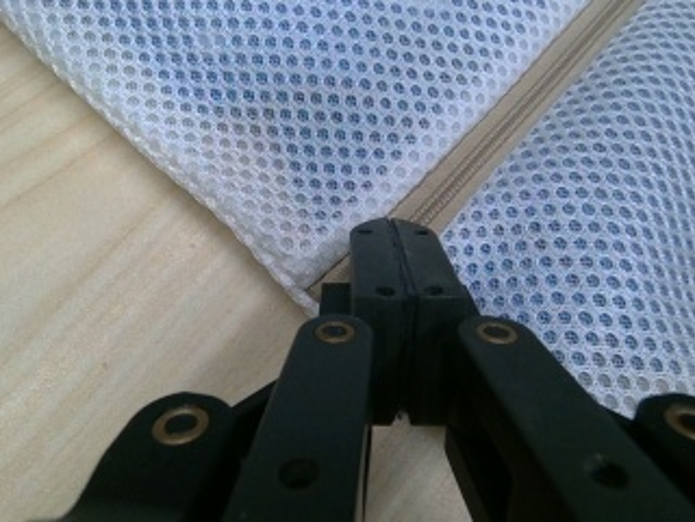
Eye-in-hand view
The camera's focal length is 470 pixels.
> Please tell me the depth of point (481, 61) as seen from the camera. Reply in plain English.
Estimated at 14.0 centimeters.
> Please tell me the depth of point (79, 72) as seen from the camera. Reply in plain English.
Estimated at 12.0 centimeters.
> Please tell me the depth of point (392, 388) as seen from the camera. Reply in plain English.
Estimated at 7.9 centimeters.
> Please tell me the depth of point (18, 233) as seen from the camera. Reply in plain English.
Estimated at 11.1 centimeters.
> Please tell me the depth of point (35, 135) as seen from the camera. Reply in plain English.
Estimated at 12.0 centimeters.
